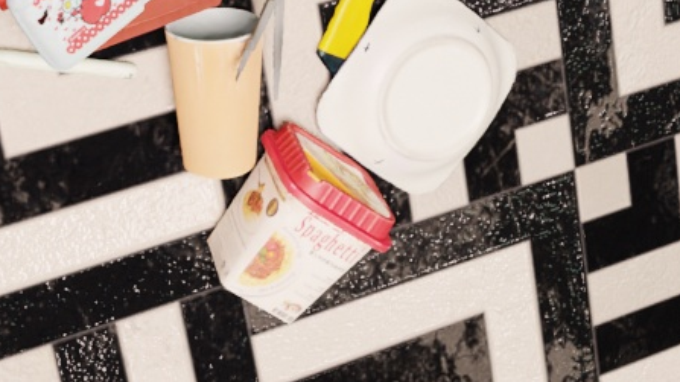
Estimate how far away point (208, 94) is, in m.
1.075
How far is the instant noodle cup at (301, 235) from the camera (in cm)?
114.6
